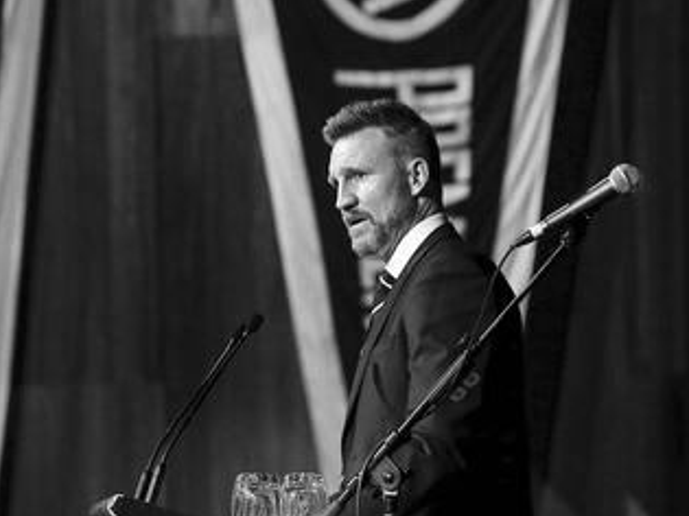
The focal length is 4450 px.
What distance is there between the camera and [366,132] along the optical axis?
8.07 meters

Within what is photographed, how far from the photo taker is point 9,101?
12.7m

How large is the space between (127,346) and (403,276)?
5.13 m

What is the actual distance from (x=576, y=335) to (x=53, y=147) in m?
1.59

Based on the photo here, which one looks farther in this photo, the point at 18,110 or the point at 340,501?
the point at 18,110

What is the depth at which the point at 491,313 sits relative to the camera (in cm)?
744

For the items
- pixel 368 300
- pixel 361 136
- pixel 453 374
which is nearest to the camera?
pixel 453 374

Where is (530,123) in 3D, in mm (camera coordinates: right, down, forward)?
(526, -381, 12598)

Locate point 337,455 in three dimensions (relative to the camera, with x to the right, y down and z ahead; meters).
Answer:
(-0.02, 0.57, 12.71)

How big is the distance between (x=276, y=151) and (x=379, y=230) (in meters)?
4.71

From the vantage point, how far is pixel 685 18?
41.9 feet

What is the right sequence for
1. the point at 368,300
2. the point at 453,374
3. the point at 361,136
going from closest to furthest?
the point at 453,374 → the point at 361,136 → the point at 368,300

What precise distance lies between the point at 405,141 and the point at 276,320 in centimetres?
477

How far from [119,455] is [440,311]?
17.7 feet

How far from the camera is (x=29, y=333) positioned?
12.7 metres

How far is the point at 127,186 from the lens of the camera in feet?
42.2

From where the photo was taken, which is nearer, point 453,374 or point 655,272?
point 453,374

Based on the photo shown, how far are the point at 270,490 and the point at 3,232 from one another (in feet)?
18.2

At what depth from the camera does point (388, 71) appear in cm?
1270

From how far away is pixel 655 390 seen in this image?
41.6ft

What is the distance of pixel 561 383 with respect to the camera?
41.7 ft

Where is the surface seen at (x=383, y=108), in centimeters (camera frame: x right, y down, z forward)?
(7, -27, 811)

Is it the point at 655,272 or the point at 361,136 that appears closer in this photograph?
the point at 361,136
